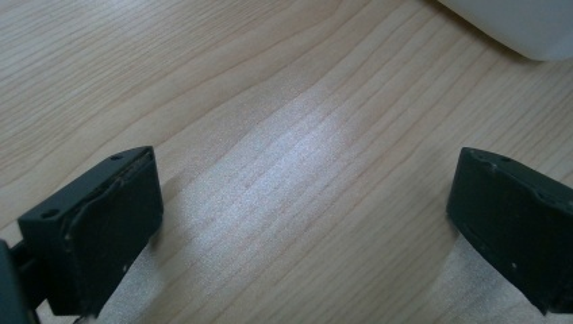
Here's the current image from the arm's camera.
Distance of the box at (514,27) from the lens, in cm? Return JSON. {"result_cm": 11.3}
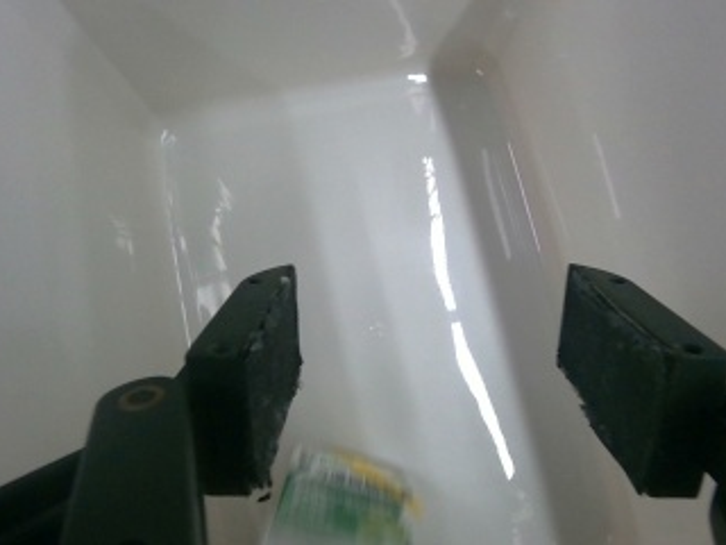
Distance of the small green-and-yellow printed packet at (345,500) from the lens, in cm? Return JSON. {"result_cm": 19.4}
